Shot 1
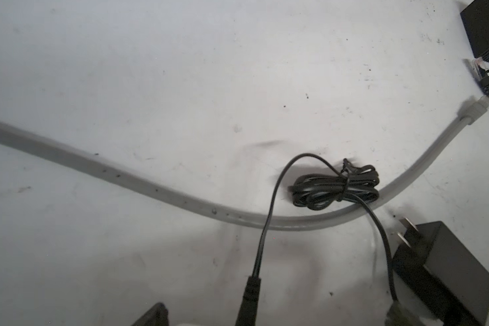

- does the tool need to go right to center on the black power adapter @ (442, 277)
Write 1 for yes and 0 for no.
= 1
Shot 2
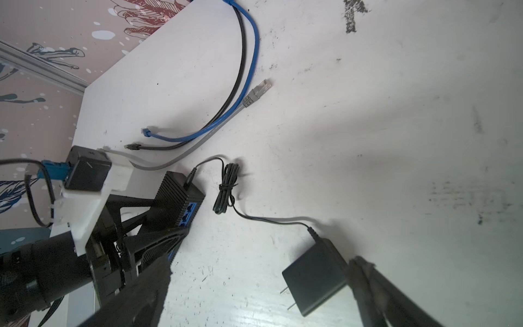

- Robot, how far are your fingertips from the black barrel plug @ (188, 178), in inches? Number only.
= 7.8
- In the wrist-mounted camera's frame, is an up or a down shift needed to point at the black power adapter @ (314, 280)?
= down
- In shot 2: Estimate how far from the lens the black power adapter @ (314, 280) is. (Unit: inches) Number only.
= 5.9
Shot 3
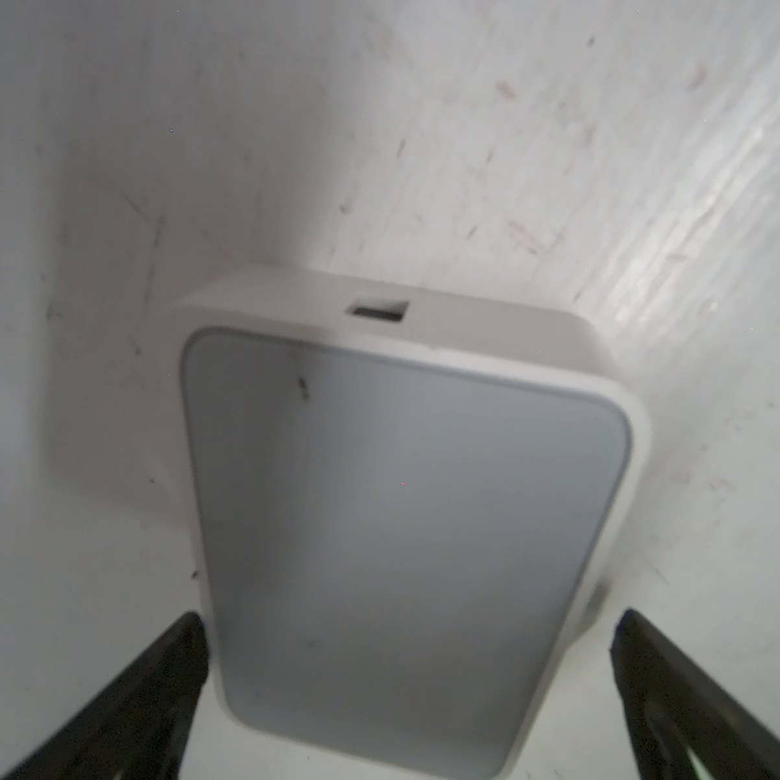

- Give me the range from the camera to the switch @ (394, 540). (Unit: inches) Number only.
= 2.8
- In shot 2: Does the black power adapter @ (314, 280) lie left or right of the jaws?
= right
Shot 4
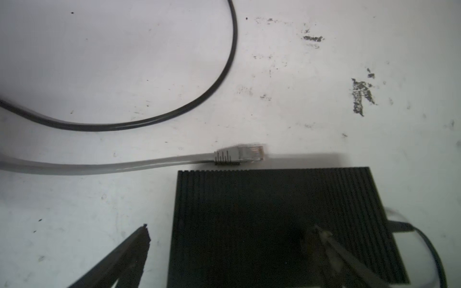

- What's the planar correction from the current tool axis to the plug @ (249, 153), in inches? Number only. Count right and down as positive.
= 0.7, -0.6
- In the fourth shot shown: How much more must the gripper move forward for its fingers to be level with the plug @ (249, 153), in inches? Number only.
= 2.4
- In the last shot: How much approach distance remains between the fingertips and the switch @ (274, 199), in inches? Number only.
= 0.8
